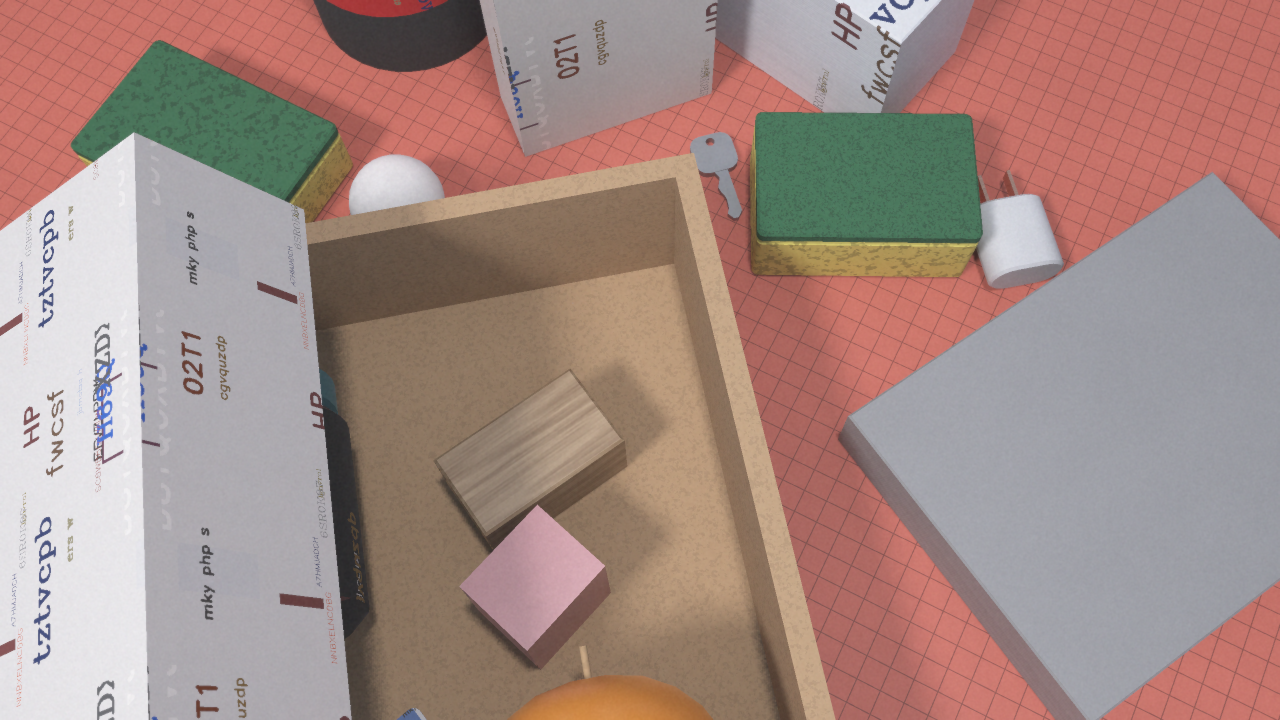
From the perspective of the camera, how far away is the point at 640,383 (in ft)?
1.612

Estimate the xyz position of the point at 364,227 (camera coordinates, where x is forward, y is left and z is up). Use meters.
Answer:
(0.439, 0.101, 0.048)

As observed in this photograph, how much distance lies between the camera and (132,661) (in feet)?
0.898

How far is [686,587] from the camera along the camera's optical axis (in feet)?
1.509

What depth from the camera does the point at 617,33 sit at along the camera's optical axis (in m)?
0.479

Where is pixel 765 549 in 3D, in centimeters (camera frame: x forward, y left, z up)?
(39.2, -4.1, -6.2)

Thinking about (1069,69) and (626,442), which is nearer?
(626,442)

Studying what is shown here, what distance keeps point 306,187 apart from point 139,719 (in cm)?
28.4

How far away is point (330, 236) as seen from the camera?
0.438 metres

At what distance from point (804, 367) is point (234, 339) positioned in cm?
24.3

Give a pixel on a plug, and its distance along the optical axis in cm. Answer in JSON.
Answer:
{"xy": [1016, 239], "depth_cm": 49.4}

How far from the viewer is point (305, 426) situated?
0.343 metres

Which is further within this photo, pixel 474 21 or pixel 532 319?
pixel 474 21

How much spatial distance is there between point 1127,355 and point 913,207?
3.93 inches

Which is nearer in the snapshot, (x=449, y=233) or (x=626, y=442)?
(x=449, y=233)

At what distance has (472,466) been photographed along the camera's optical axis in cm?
44.2

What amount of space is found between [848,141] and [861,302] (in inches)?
2.65

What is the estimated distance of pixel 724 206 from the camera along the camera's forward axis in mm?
524
